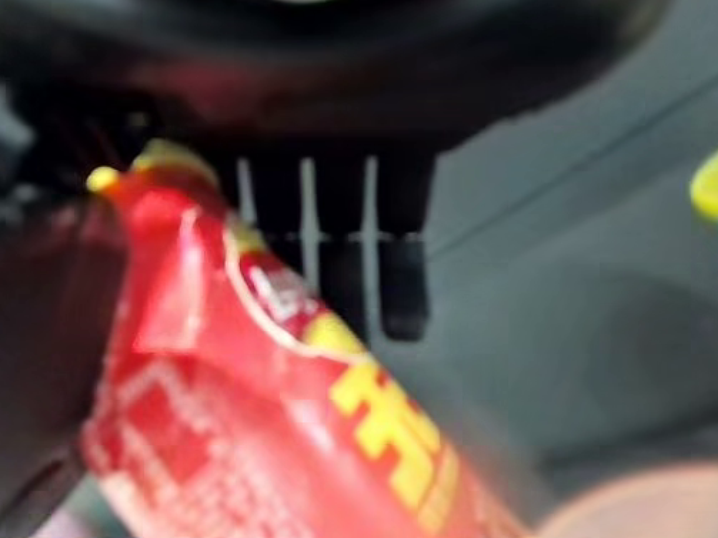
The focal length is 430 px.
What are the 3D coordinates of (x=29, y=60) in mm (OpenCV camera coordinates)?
(-41, -26, 49)

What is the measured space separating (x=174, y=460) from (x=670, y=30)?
341 millimetres

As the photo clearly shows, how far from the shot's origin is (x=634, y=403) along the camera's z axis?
365 millimetres

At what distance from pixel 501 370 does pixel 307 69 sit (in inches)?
15.35

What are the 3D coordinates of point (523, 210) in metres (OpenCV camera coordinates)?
(0.125, -0.045, 0.342)

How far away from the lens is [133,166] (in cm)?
7.8

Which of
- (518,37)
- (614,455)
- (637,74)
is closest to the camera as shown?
(518,37)

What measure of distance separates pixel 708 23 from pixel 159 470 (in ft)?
1.15

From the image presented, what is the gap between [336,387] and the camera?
0.08 metres

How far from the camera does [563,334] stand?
1.203ft

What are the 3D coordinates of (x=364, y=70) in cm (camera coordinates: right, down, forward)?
(0.1, -2.5, 5.3)

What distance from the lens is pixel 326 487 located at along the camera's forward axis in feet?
0.25

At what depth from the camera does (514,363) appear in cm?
39.3

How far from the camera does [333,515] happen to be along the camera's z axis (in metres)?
0.08

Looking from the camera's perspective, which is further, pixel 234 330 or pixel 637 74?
pixel 637 74

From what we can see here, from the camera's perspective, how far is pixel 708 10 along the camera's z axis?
10.18 inches

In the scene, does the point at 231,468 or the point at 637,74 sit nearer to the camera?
the point at 231,468

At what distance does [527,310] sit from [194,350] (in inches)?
13.38

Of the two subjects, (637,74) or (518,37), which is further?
(637,74)

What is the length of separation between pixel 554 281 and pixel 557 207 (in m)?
0.06

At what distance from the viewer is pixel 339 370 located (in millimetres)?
82

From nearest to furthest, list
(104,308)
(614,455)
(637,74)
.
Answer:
1. (104,308)
2. (637,74)
3. (614,455)

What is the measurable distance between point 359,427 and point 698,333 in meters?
0.34
